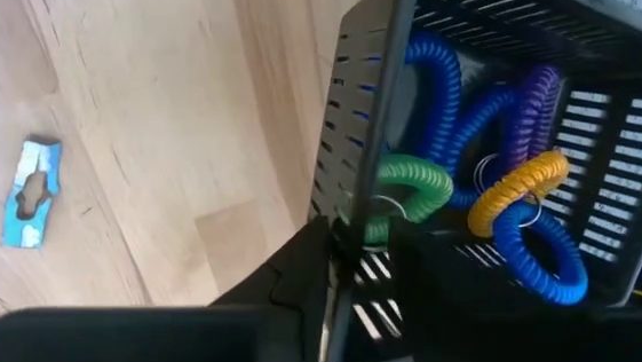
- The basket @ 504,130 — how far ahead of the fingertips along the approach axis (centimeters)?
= 9.7
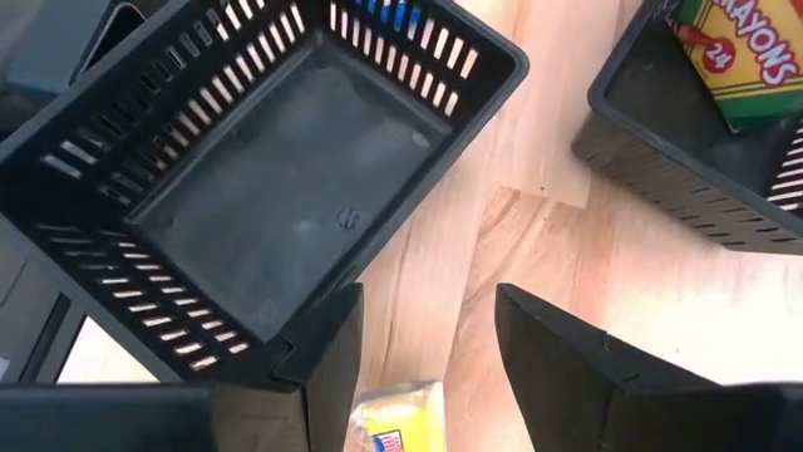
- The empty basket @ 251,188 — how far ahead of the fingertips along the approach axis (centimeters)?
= 8.0
